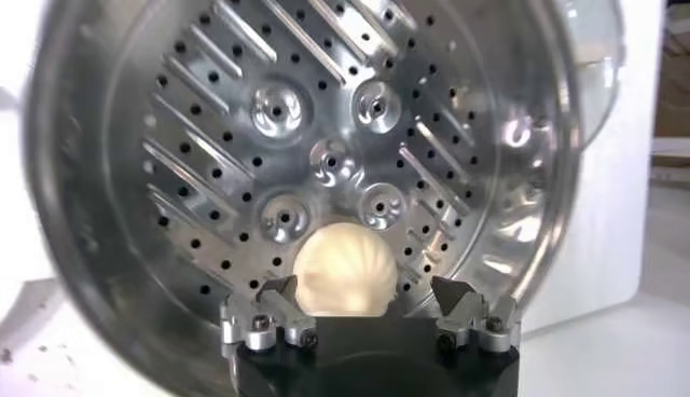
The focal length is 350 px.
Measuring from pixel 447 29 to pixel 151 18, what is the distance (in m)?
0.197

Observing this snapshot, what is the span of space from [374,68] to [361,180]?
0.262 feet

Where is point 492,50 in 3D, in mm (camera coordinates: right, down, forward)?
(105, -110, 257)

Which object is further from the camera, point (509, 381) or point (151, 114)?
point (151, 114)

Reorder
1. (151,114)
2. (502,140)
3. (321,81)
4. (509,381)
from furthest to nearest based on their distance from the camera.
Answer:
1. (502,140)
2. (321,81)
3. (151,114)
4. (509,381)

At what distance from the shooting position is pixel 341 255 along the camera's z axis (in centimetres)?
22.3

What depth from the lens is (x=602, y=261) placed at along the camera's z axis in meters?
0.559

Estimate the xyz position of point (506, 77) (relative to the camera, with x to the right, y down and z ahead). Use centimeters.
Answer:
(11.6, -9.1, 25.9)

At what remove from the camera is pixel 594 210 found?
21.04 inches

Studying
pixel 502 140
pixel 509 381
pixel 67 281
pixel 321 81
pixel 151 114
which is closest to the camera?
pixel 509 381

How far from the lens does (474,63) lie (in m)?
0.272

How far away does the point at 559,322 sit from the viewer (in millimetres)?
554

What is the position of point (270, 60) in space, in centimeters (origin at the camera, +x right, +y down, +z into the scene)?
(-5.1, -8.9, 22.6)

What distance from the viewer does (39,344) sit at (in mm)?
341

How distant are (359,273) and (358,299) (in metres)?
0.016

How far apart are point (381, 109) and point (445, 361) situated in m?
0.175

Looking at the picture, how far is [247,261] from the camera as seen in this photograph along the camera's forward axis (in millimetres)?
242

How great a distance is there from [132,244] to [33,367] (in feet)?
0.870

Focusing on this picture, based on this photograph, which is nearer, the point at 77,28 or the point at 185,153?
the point at 77,28

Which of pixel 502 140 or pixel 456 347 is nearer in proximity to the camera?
pixel 456 347

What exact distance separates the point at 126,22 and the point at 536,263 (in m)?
0.281

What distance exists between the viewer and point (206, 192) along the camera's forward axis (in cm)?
22.7

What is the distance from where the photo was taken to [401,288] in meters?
0.284
